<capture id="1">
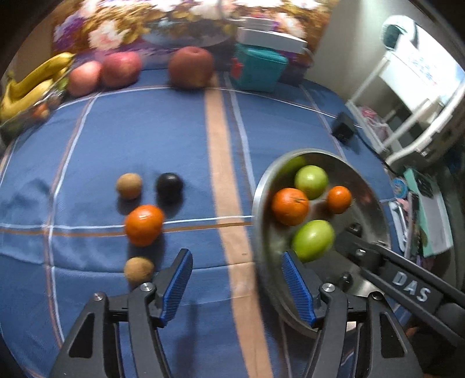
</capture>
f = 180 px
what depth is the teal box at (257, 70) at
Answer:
Around 23.6 cm.
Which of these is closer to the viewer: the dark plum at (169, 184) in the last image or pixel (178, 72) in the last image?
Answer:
The dark plum at (169, 184) in the last image is closer.
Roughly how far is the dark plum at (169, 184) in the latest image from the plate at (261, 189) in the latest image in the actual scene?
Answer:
Best guess: 8.4 cm.
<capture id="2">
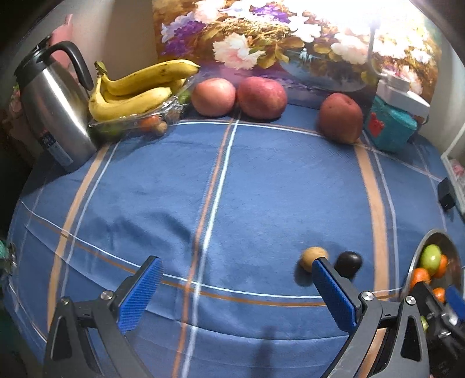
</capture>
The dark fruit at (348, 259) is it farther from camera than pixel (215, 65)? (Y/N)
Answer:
N.
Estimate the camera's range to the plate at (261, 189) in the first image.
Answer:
The camera is 16.3 cm from the plate at (261, 189) in the first image.
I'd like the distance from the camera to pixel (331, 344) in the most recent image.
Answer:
Estimated at 11.7 cm.
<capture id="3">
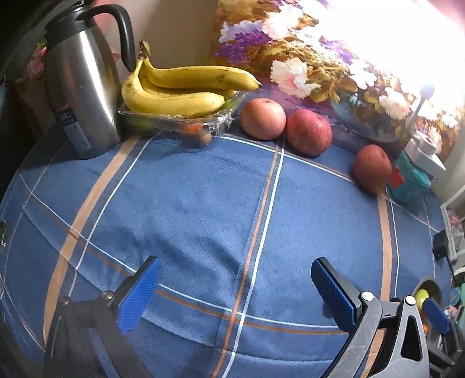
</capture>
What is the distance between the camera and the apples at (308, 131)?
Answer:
Looks like 23.1 cm.
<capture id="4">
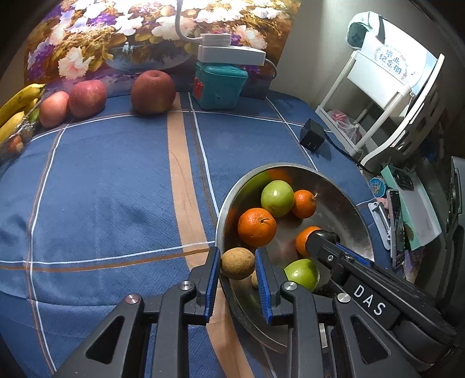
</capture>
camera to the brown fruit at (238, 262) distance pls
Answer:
11.8 cm, roughly.
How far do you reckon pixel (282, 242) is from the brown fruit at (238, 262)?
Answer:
Around 9.8 cm, point to point.
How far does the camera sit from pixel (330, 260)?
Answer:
Roughly 12.2 cm.
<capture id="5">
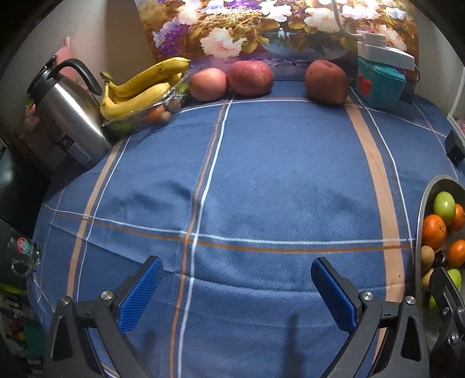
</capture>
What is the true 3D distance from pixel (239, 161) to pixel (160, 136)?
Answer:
It comes to 16.1 cm.
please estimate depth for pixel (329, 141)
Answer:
The camera is 19.2 cm from pixel (329, 141).
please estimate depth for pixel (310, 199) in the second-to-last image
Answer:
20.5 cm or so.
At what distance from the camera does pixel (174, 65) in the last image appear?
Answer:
I'd say 22.0 cm.
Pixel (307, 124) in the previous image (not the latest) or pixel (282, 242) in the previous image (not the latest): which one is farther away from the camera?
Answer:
Pixel (307, 124) in the previous image (not the latest) lies farther out.
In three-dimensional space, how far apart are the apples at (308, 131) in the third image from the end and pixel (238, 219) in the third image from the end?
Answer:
Somewhere around 16.5 cm.
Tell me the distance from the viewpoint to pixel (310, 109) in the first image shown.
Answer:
That's 31.4 cm.
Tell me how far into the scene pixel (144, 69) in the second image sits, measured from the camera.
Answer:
The depth is 19.3 cm.
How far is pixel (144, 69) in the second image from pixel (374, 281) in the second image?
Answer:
Looks like 42.4 cm.
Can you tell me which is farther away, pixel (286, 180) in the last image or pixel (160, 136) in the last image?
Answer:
Pixel (160, 136) in the last image, I'd say.
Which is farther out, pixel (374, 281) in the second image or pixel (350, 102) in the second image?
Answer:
Pixel (350, 102) in the second image is farther.
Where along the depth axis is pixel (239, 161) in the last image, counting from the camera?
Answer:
Estimated at 20.6 cm.
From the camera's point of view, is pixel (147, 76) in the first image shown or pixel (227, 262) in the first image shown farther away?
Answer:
My answer is pixel (147, 76) in the first image shown.
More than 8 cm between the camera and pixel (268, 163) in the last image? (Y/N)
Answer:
Y.
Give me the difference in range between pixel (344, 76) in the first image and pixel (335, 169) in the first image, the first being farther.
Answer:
Just about 15.0 cm.
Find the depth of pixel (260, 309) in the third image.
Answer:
15.5 cm.
